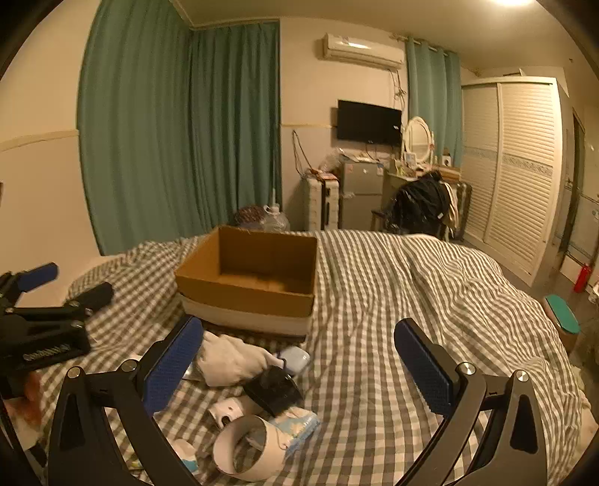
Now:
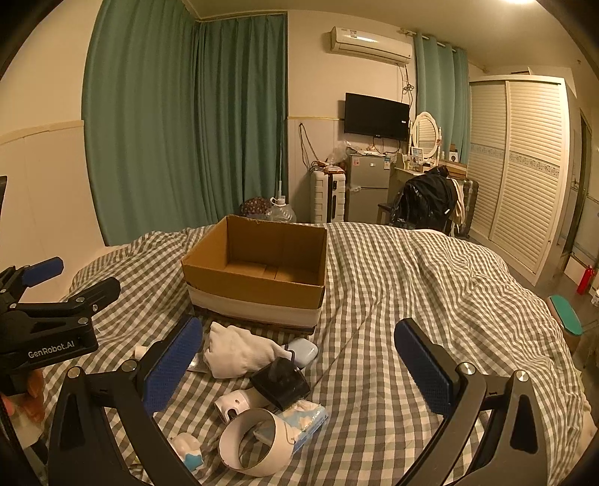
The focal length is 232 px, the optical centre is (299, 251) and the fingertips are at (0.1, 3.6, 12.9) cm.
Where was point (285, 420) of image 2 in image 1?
[277, 426]
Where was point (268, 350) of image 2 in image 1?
[260, 358]
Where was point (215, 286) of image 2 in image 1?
[208, 297]
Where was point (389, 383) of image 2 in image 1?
[380, 389]
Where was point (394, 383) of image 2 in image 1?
[385, 389]
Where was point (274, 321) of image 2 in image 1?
[267, 330]
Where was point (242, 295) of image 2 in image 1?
[235, 305]
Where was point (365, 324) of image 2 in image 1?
[356, 331]
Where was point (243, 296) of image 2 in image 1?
[235, 305]
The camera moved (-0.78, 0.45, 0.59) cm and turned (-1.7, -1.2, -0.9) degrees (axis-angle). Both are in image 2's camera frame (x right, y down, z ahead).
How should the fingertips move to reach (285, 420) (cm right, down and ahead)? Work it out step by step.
Match in image 1: (277, 426)
Lens distortion: too large to triangulate
Depth ≈ 20.3 cm
Right of the camera ≈ -1.6 cm
Down from the camera ≈ 18.5 cm
From the fingertips = (right, down, depth) - fingertips = (-1.6, 18.5, 20.3) - (0.1, 3.6, 12.9) = (-1.7, 14.9, 7.4) cm
Between the fingers? no
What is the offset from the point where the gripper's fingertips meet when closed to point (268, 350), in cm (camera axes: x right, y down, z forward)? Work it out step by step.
Match in image 1: (260, 358)
Lens distortion: small
Without the rotation = (260, 358) rotated by (1.7, 1.2, 0.9) degrees = (264, 349)
Disparity in x = 264 - 268 = -4 px, too small to triangulate
Depth ≈ 29.5 cm
Right of the camera ≈ -4.3 cm
Down from the camera ≈ 13.6 cm
From the fingertips = (right, down, depth) - fingertips = (-4.3, 13.6, 29.5) - (0.1, 3.6, 12.9) = (-4.4, 10.0, 16.6) cm
Between the fingers? no
